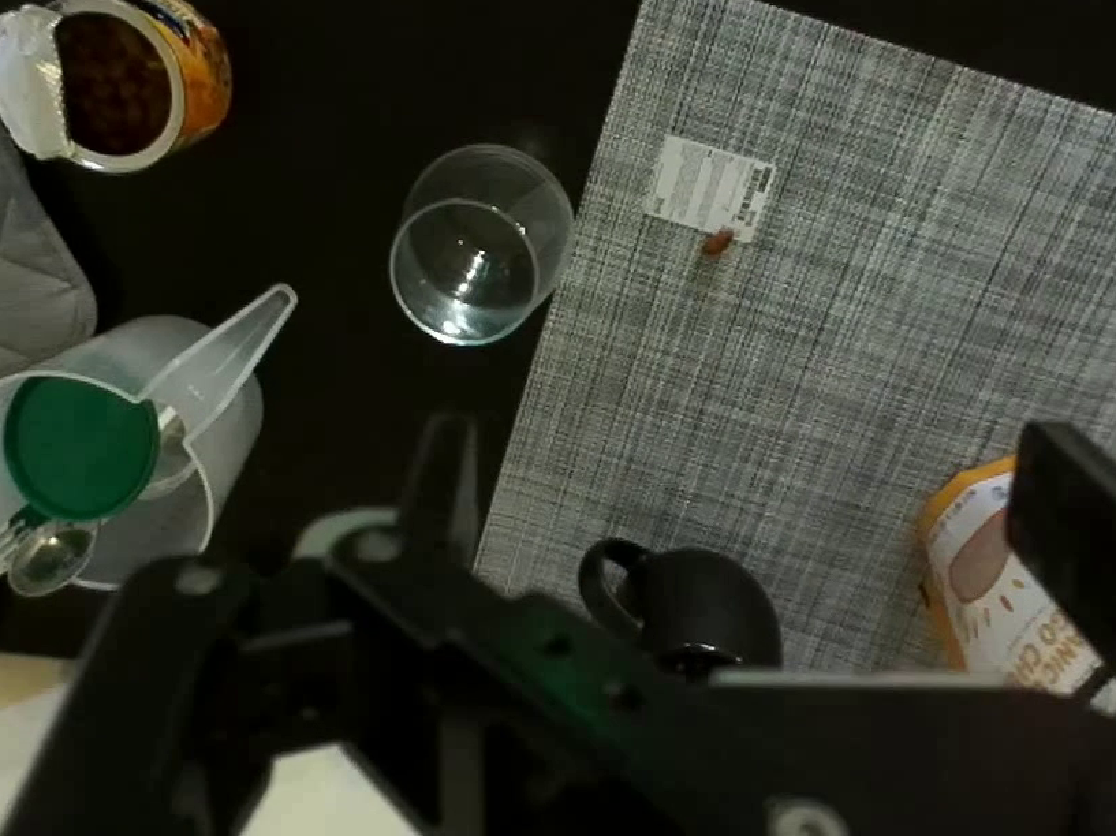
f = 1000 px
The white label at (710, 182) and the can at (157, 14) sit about 11.7 in from each other.
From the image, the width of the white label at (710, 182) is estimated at 2.5 in.
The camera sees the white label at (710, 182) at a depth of 21.4 in.
